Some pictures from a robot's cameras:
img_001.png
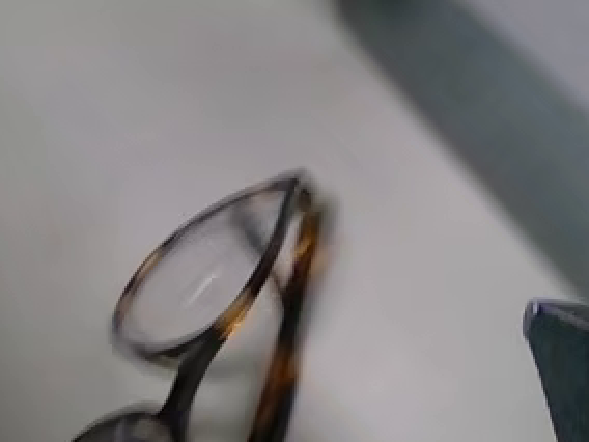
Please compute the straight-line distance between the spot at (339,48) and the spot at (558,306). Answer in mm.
approx. 176 mm

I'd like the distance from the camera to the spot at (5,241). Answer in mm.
approx. 220 mm

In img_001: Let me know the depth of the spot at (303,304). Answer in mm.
approx. 199 mm

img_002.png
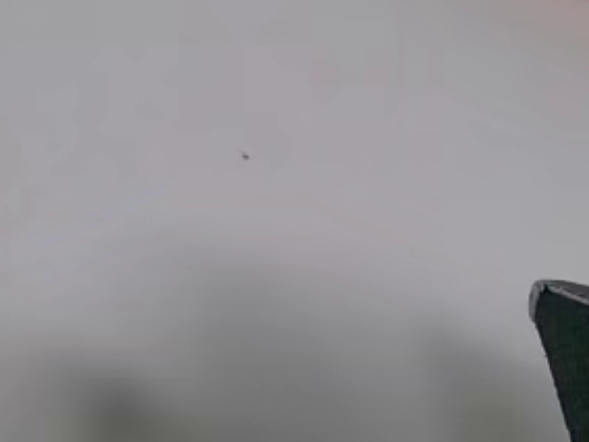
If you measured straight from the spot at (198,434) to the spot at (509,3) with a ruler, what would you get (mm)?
approx. 170 mm

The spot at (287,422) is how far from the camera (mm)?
approx. 149 mm

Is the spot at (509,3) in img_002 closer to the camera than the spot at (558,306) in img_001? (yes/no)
no

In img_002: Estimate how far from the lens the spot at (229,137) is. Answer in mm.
approx. 207 mm

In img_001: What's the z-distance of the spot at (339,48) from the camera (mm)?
approx. 262 mm

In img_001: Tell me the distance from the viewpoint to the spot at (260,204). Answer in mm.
approx. 223 mm

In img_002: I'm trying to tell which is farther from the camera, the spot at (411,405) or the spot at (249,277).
the spot at (249,277)

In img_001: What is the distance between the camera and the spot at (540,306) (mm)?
approx. 101 mm

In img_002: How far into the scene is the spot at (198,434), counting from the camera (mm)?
approx. 145 mm

